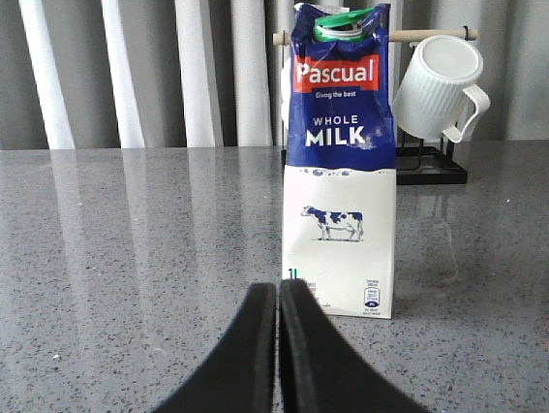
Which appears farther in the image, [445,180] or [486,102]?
[445,180]

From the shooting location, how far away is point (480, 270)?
0.387 meters

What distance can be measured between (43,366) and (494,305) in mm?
301

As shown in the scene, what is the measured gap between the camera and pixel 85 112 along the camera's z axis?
777mm

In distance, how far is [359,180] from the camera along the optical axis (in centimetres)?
28.6

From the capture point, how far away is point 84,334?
12.78 inches

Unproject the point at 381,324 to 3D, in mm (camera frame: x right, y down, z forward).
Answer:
(72, 80, 324)

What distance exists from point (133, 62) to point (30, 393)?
1.825 feet

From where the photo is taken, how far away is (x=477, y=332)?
313mm

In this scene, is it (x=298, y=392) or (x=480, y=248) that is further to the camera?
(x=480, y=248)

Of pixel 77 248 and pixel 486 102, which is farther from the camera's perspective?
pixel 486 102

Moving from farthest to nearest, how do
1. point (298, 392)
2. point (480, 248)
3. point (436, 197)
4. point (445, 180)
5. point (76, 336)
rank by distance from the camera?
point (445, 180) > point (436, 197) > point (480, 248) > point (76, 336) > point (298, 392)

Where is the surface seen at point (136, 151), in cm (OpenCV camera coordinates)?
(-22.1, -8.8, 76.4)

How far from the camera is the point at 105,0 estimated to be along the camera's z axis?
0.690 metres

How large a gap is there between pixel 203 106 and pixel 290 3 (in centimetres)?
20.6

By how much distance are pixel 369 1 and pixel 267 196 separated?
36.7 centimetres

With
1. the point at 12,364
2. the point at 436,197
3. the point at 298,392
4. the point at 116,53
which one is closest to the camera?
the point at 298,392

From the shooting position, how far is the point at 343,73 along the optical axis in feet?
0.901

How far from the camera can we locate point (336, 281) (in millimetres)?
319

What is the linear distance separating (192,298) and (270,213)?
17.1cm

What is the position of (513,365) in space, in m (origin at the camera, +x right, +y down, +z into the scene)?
(0.141, 0.094, 0.281)

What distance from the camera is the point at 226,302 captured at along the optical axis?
35.3cm

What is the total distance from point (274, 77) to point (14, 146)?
0.450 metres
